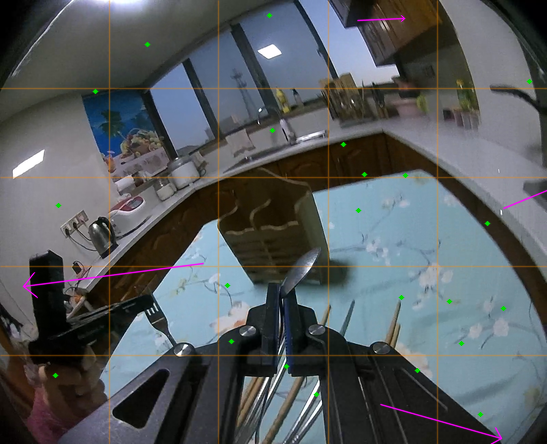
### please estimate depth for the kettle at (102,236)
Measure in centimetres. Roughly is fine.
The kettle at (102,236) sits about 95 centimetres away.

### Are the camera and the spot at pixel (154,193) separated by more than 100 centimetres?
Yes.

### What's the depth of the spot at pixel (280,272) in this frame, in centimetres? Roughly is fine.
The spot at pixel (280,272) sits about 35 centimetres away.

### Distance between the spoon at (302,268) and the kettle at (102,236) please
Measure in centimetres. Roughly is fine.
Straight line: 136 centimetres.

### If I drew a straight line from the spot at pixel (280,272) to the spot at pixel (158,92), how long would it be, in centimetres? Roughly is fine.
271 centimetres or so.

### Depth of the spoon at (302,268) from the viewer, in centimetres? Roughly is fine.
That's 12 centimetres.

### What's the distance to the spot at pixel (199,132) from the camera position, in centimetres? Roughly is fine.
Its depth is about 202 centimetres.

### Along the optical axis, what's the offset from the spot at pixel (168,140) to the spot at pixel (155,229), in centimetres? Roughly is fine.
I'd say -92 centimetres.

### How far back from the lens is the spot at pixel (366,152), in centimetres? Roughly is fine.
I'd say 114 centimetres.

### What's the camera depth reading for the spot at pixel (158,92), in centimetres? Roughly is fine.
That's 179 centimetres.

